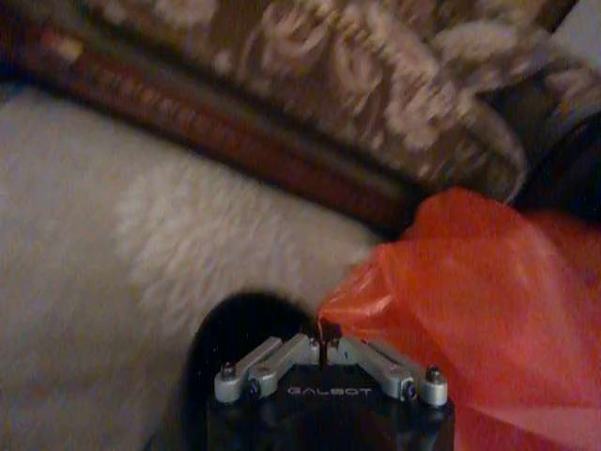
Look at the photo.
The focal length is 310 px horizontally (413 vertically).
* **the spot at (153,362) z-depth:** 52.5 centimeters.
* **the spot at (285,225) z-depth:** 92.9 centimeters.
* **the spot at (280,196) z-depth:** 98.9 centimeters.
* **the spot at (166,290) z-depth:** 61.0 centimeters.
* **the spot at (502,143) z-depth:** 95.8 centimeters.
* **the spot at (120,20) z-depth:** 54.3 centimeters.
